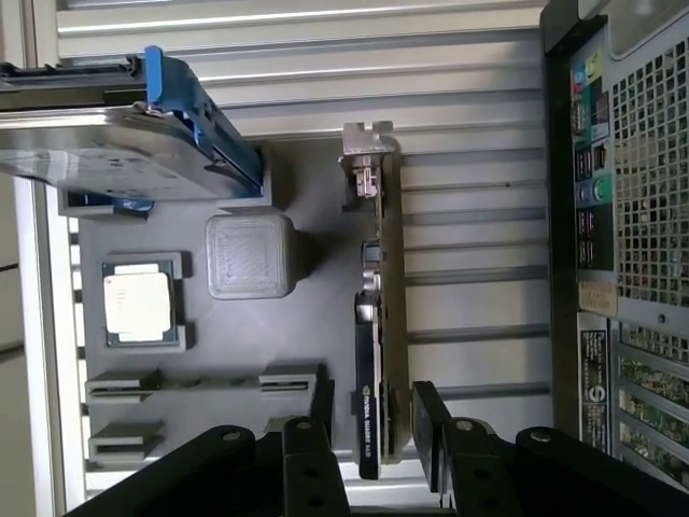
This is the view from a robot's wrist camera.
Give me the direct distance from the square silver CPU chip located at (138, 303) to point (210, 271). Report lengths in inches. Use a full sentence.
Between the square silver CPU chip located at (138, 303) and point (210, 271), the distance is 6.0 inches.
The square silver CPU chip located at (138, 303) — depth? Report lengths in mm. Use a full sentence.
From the viewpoint of this photo, the square silver CPU chip located at (138, 303) is 268 millimetres away.
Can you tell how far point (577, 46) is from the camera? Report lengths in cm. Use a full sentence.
Along the camera's viewing axis, point (577, 46) is 24.4 centimetres out.
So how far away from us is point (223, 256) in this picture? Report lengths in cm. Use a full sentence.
From the lens, point (223, 256) is about 14.2 centimetres away.
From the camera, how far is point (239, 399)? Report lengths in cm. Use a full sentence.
The distance between the lens and point (239, 399) is 28.2 centimetres.
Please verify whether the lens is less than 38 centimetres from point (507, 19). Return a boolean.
true
